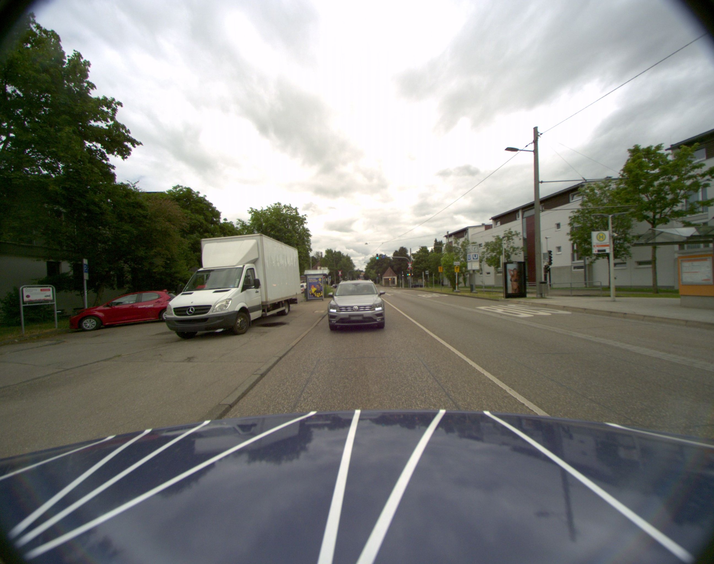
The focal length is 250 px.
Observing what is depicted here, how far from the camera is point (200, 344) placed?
7223 mm

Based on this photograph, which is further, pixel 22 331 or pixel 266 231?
pixel 266 231

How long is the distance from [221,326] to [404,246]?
7405 centimetres

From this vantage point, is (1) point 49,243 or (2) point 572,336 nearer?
(2) point 572,336

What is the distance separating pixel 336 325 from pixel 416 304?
11.4 m

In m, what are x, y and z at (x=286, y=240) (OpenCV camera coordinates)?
(-12.77, -7.93, 44.85)

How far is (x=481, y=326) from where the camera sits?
8.87 metres

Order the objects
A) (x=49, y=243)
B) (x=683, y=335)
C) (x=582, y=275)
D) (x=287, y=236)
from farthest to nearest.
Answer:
(x=287, y=236), (x=582, y=275), (x=49, y=243), (x=683, y=335)

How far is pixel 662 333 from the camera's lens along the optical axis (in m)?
6.73

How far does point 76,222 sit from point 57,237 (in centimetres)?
492

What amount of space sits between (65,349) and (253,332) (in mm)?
4918

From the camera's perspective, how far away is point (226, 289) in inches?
310

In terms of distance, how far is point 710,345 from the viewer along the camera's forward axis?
221 inches

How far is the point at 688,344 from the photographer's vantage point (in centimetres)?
573

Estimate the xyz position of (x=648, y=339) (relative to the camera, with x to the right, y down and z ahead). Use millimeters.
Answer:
(7263, 1378, 6287)

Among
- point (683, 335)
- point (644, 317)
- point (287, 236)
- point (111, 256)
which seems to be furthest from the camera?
point (287, 236)

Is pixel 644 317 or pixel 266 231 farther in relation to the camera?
pixel 266 231

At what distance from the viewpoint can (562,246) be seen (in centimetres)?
2874

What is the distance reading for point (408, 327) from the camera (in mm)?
8934

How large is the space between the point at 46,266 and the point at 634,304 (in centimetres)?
3139

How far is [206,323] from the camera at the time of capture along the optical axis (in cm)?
672

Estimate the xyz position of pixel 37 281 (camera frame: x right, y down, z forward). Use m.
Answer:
(-17.82, -0.19, 13.90)

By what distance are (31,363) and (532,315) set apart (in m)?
15.9
